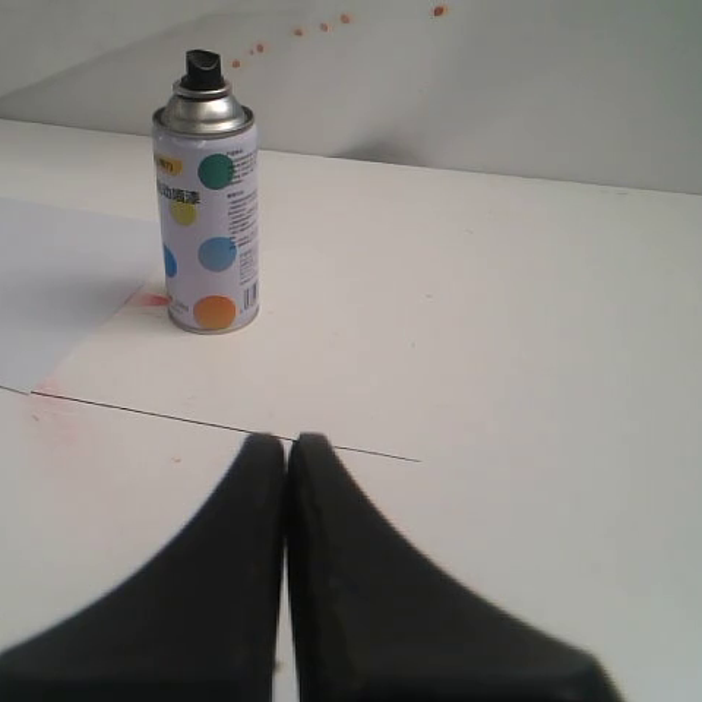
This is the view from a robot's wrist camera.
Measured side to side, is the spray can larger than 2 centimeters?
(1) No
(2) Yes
2
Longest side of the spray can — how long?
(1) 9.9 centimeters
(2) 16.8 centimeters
2
